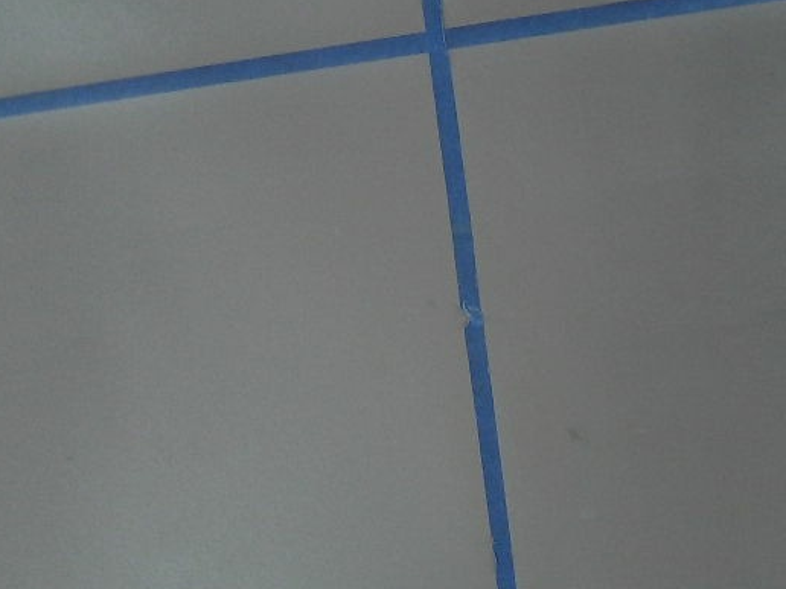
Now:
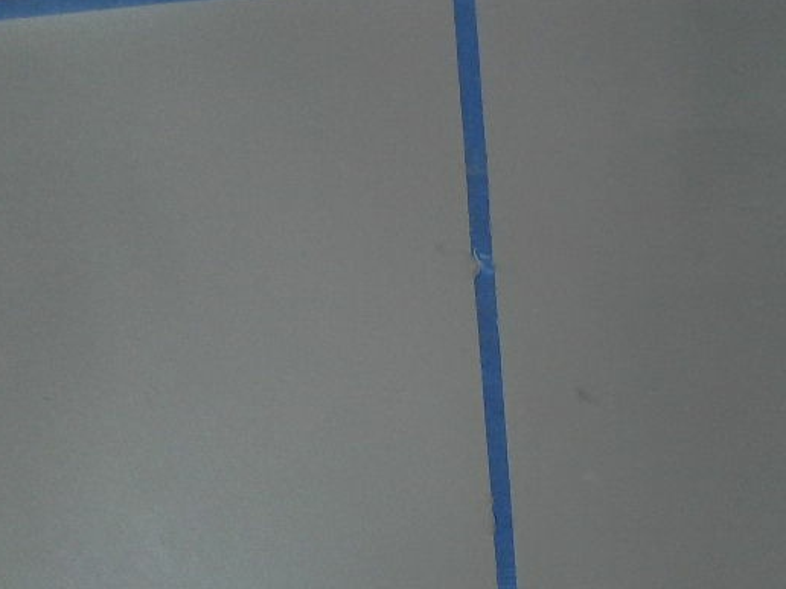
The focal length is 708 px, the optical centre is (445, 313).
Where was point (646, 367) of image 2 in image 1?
[632, 407]
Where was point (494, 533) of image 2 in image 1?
[495, 572]
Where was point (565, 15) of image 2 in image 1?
[536, 83]
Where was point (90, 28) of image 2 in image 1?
[101, 117]
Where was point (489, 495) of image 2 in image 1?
[489, 535]
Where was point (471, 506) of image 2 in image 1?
[472, 546]
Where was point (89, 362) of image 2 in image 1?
[108, 424]
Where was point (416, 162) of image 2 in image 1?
[404, 224]
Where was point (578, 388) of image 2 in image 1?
[568, 430]
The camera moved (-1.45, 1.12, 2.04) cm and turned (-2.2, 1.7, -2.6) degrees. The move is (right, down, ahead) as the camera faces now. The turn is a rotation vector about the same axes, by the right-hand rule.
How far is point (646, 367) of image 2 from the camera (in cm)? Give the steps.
In image 1: (632, 407)
Lens distortion: small
Without the rotation = (632, 407) rotated by (2.2, -1.7, 2.6) degrees = (605, 387)
Shift in x = 605 - 646 = -41 px
Pixels from centre = 605 - 445 = 160 px
Depth = (focal length * move right - pixels from centre * move ahead) / shift = (708 * (-1.45) - 160 * 2.04) / (-41) = (-1026.6 - 326.4) / (-41) = -1353 / (-41) = 33.0 cm
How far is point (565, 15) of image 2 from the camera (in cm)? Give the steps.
In image 1: (536, 83)
Lens distortion: small
Without the rotation = (536, 83) rotated by (2.2, -1.7, 2.6) degrees = (527, 57)
Shift in y = 57 - 15 = 42 px
Pixels from centre = 57 - 313 = -256 px
Depth = (focal length * move down - pixels from centre * move ahead) / shift = (708 * 1.12 - (-256) * 2.04) / 42 = (792.96 - (-522.24)) / 42 = 1315.2 / 42 = 31.3 cm
